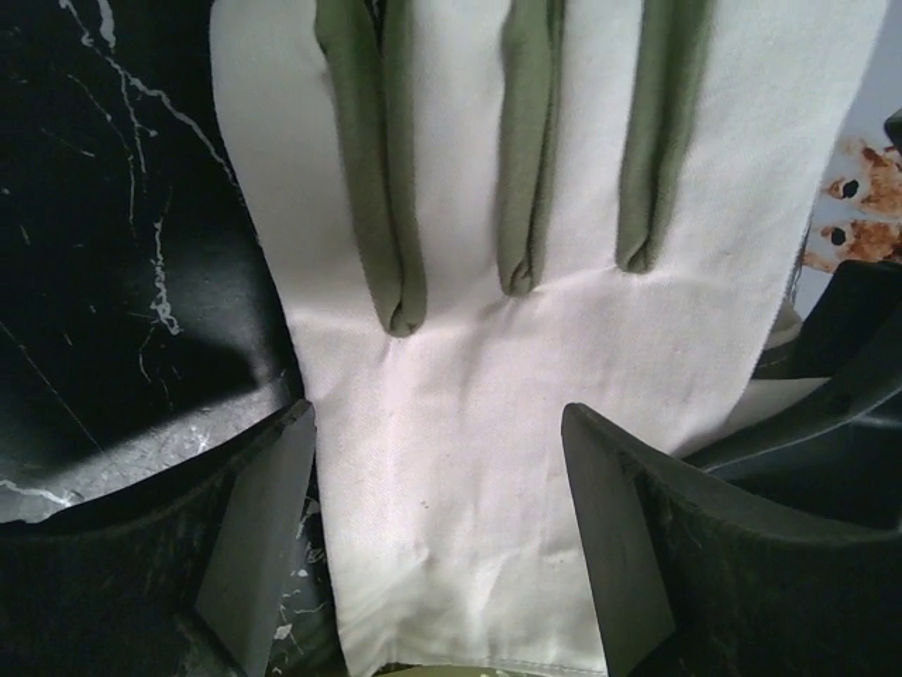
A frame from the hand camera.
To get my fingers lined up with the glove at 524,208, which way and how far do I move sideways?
23 millimetres to the right, approximately.
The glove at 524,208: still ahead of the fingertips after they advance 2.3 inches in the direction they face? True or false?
False.
